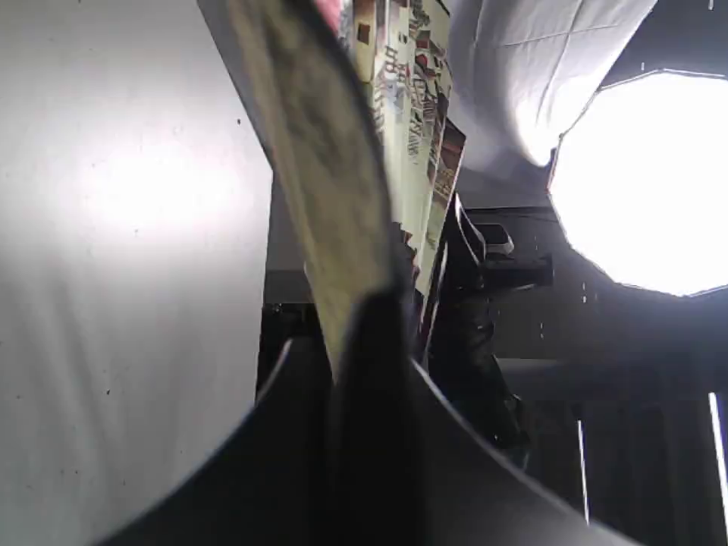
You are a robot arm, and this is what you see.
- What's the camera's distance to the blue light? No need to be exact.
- I can't see the blue light here.
- Point to the bright round studio light, then give the depth in meters.
- [679, 183], 2.78 m
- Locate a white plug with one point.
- I can't see the white plug here.
- Tell me the distance between the camera and the spot at pixel [139, 296]. No need to be exact.
- About 0.44 m
